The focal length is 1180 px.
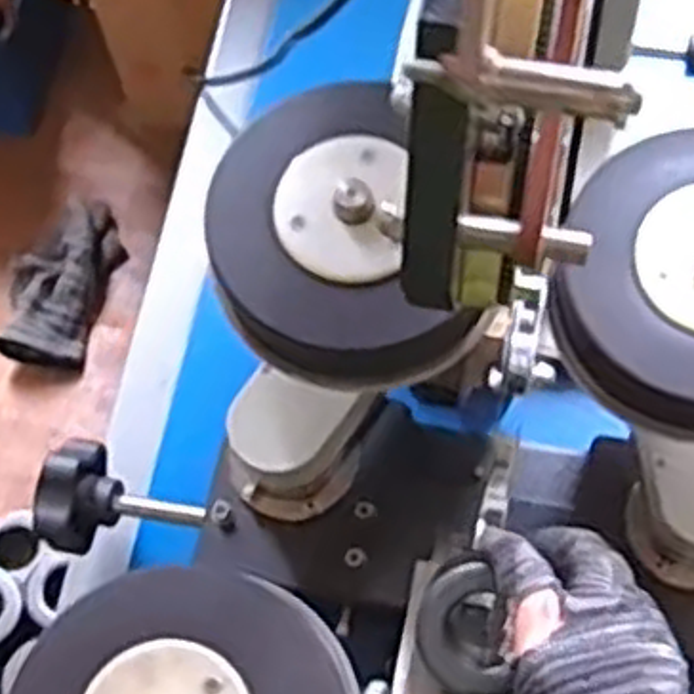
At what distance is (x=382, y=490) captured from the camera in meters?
0.65

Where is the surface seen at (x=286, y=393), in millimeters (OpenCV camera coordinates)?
(-30, 24, 600)

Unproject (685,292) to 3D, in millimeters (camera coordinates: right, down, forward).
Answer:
(145, -23, 497)

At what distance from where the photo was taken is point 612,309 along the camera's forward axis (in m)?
0.50

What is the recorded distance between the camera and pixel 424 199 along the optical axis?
412mm

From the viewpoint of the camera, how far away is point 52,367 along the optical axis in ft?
3.25

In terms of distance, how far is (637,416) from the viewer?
1.693 ft

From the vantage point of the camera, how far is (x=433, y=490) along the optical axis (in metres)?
0.68

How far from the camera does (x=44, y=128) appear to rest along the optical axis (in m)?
1.11

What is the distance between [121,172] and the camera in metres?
1.11

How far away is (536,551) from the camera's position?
0.49 meters
